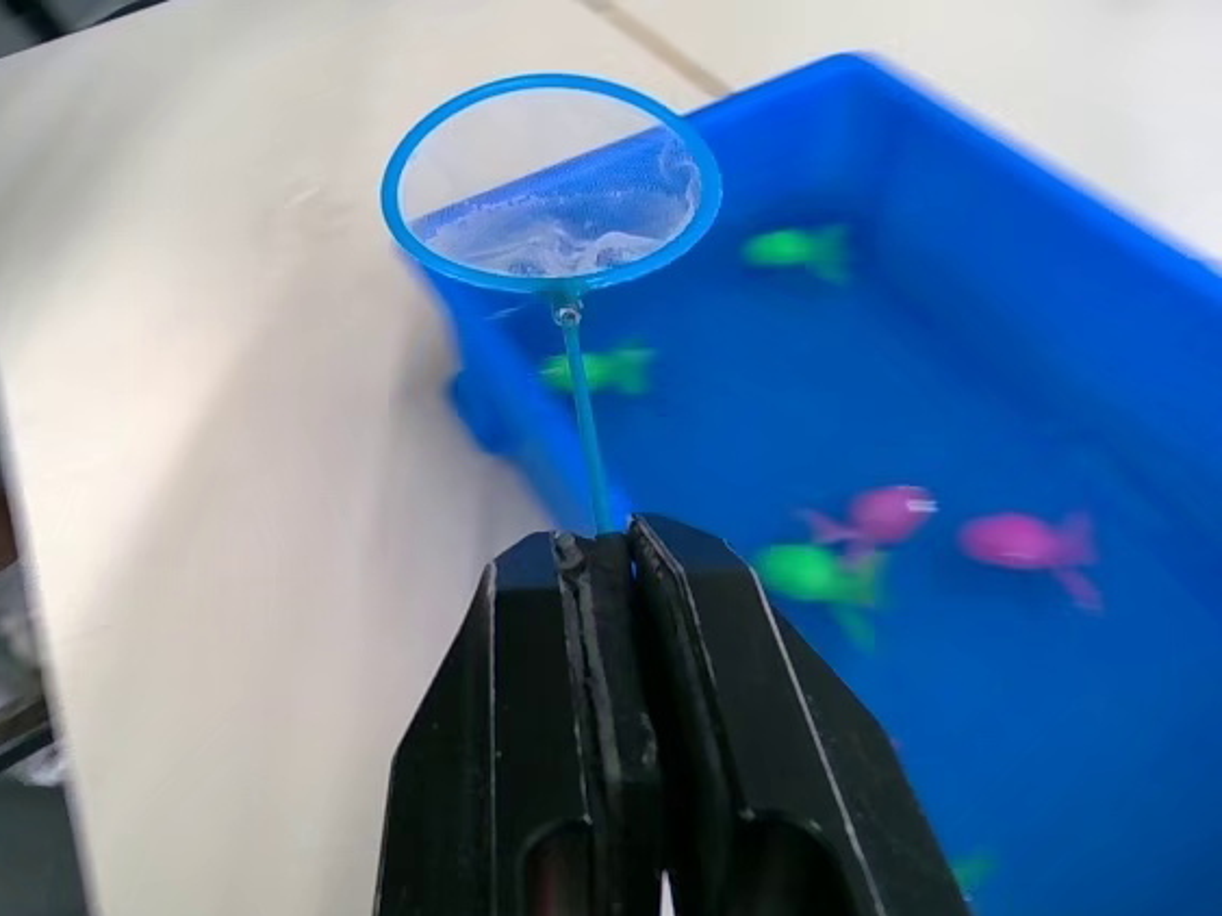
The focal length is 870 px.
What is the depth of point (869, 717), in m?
0.065
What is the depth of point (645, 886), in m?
0.064
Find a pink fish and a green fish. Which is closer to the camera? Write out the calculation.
Pink fish: pixel (1008, 541), depth ≈ 24.2 cm
Green fish: pixel (819, 250), depth ≈ 33.0 cm
Compare the depths: 24.2 < 33.0
Closer to the camera: pink fish
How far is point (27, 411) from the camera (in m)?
0.361
